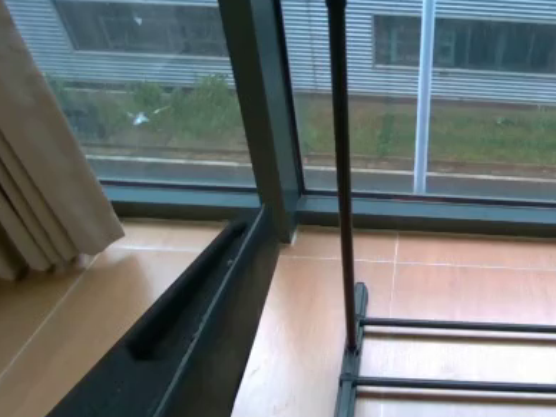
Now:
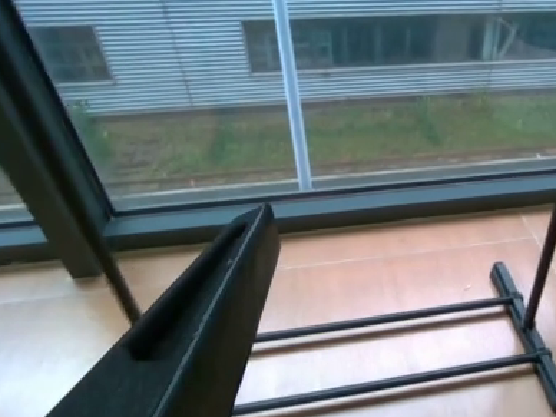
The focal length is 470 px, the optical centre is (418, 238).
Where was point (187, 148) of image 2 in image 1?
[374, 142]
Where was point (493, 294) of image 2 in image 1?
out of view
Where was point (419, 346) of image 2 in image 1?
out of view
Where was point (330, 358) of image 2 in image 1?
[485, 354]
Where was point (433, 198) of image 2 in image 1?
out of view
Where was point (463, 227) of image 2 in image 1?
out of view
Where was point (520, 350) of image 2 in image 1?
out of view
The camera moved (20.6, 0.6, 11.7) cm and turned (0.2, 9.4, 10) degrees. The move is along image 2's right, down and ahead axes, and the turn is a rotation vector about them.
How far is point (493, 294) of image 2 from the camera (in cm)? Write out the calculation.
Match in image 1: out of view, so can't triangulate
Depth by eye ≈ 112.3 cm
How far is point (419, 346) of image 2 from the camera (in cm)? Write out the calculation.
Match in image 1: out of view, so can't triangulate
Depth by eye ≈ 101.4 cm
